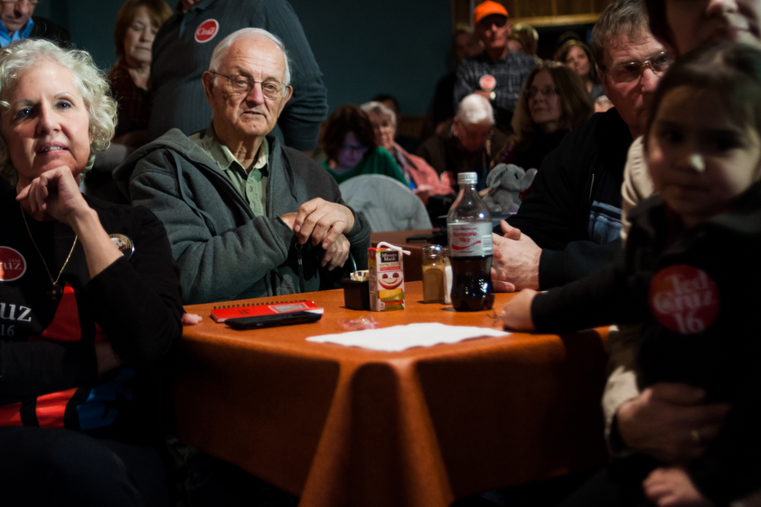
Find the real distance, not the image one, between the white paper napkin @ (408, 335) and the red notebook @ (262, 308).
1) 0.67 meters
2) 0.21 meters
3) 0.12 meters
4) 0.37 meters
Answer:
4) 0.37 meters
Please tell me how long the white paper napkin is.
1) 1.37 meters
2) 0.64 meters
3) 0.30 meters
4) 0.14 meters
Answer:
3) 0.30 meters
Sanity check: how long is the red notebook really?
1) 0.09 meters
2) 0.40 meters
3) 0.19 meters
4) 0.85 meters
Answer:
3) 0.19 meters
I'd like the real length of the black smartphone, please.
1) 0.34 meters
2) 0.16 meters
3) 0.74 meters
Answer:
2) 0.16 meters
